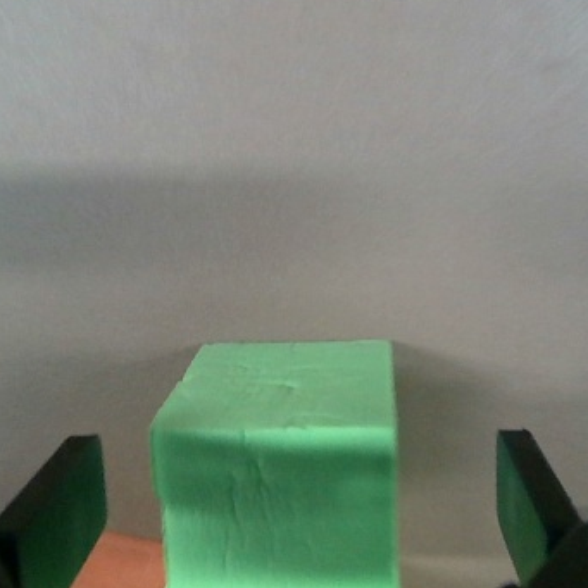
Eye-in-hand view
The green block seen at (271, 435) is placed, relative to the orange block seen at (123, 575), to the right in this shot.
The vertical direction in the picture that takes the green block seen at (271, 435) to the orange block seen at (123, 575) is down.
